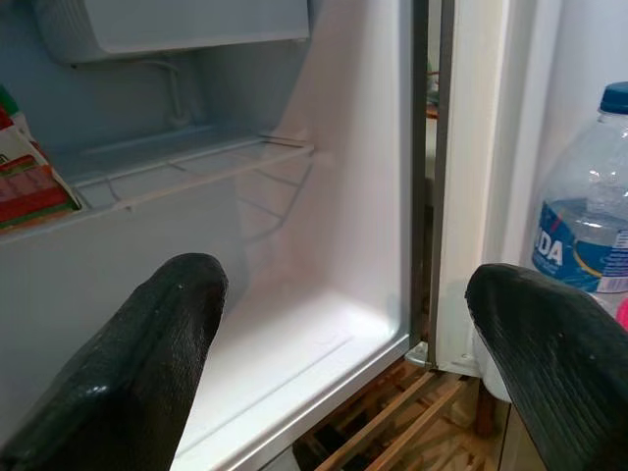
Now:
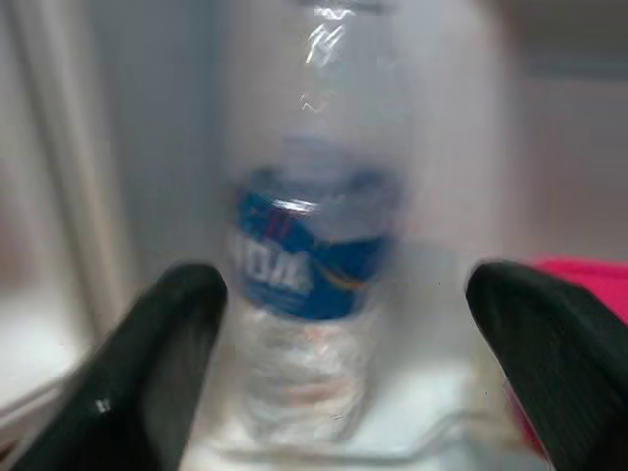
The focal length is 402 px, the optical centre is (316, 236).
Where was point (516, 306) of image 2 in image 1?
on the gripper
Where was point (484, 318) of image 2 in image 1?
on the gripper
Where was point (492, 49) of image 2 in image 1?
out of view
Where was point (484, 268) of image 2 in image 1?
on the gripper
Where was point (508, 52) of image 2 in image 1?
out of view
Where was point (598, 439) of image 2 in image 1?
on the gripper
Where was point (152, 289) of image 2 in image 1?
on the gripper
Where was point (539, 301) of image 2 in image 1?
on the gripper
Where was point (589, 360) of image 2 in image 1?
on the gripper
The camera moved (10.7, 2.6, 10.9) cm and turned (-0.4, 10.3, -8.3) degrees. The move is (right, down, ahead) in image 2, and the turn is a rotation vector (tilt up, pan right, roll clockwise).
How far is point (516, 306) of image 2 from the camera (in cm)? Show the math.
Same point in image 1: it moves with the camera, so can't triangulate
Depth by eye ≈ 8.1 cm
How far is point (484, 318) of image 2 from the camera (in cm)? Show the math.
Same point in image 1: it moves with the camera, so can't triangulate
Depth by eye ≈ 9.5 cm
